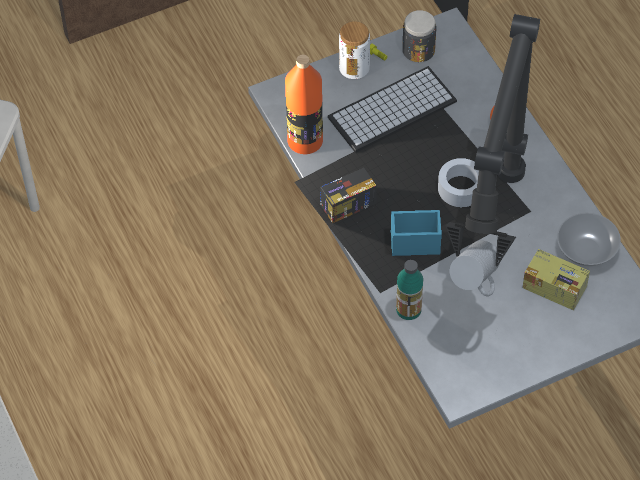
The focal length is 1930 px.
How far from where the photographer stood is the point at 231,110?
5.831 m

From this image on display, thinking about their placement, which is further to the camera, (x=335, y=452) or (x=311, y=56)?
(x=311, y=56)

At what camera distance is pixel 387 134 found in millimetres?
4777

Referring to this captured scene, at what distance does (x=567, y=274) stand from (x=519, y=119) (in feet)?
1.238

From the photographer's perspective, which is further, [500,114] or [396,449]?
[396,449]

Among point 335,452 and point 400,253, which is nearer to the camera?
point 400,253

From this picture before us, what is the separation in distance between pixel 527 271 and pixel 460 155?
418 millimetres

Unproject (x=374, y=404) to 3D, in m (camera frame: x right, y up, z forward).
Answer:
(0.148, -0.447, 5.248)

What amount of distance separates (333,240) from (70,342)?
0.808m

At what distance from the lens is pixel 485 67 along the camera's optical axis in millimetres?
4910

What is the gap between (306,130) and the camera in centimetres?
468.1

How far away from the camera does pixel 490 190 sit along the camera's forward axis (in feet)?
13.754

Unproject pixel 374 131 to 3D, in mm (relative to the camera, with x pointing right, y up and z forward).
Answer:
(135, 269, 4776)

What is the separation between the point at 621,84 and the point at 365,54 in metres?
1.319

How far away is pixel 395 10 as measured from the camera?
19.848ft

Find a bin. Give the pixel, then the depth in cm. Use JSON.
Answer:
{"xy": [415, 232], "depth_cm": 461.9}

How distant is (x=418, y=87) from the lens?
4854mm

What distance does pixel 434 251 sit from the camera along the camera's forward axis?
15.012 feet
